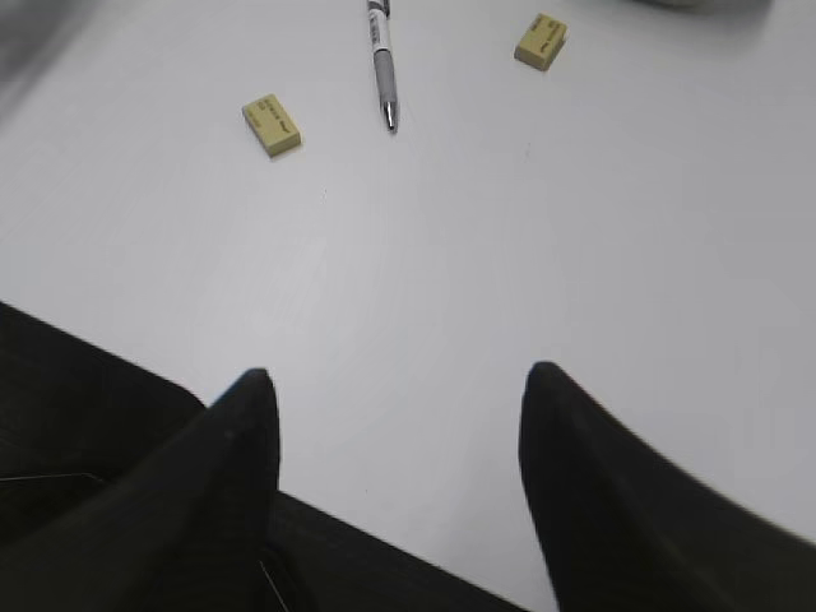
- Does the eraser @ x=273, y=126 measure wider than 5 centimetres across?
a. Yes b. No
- b.
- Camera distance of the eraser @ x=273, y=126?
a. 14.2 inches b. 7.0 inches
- a.
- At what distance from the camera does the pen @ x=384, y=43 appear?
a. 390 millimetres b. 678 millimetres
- a.
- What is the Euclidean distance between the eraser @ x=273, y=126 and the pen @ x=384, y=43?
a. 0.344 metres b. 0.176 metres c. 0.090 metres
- c.
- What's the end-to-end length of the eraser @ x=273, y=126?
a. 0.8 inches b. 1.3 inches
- b.
